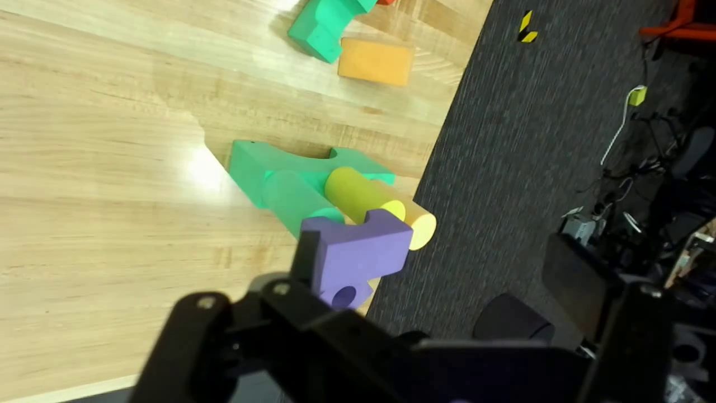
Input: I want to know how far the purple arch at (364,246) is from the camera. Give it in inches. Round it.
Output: Roughly 11 inches from the viewpoint.
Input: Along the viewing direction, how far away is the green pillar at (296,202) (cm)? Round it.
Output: That's 31 centimetres.
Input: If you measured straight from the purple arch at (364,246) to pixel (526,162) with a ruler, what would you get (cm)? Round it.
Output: Around 271 centimetres, point to point.
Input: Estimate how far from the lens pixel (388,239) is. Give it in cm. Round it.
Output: Its depth is about 29 centimetres.
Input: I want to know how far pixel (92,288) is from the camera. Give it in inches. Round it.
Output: Depth: 15 inches.
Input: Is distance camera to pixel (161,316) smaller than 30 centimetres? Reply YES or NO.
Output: NO
